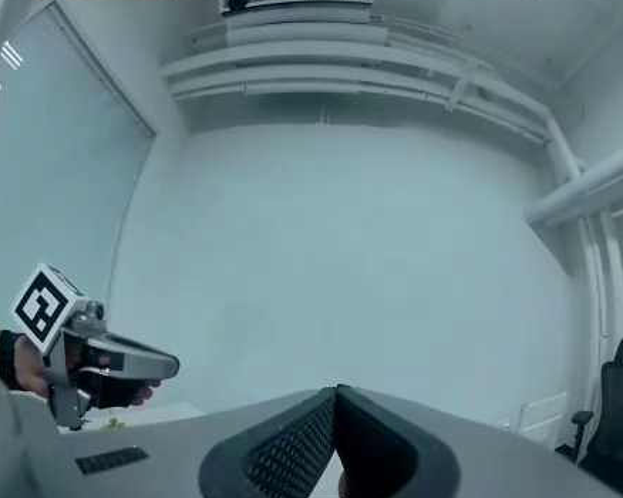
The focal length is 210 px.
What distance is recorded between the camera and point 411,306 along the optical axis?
1.097 m

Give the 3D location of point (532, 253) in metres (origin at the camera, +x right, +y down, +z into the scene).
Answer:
(1.665, -0.021, 1.138)

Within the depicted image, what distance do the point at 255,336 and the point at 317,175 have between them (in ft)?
3.487

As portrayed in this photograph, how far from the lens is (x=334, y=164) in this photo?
142.6cm

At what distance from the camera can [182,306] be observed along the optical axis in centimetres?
119.4

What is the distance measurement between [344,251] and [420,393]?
936mm

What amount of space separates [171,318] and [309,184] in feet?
3.937

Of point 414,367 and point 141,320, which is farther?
point 141,320

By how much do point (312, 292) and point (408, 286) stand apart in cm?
55.9

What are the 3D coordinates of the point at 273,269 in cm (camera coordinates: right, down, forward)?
(-21.7, 11.6, 122.4)

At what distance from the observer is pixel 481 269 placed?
1.132 meters

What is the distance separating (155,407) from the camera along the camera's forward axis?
750mm

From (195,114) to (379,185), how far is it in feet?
5.598

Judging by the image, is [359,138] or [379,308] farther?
[359,138]

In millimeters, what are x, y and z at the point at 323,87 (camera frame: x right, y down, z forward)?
(56, -1127, 1342)

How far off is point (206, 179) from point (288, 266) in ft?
2.910

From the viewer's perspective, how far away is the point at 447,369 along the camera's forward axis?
3.152 feet

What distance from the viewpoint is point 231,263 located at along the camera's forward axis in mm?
1255

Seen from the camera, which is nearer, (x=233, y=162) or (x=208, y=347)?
(x=208, y=347)

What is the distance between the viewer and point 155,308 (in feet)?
3.942

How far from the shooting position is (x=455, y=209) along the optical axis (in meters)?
1.276
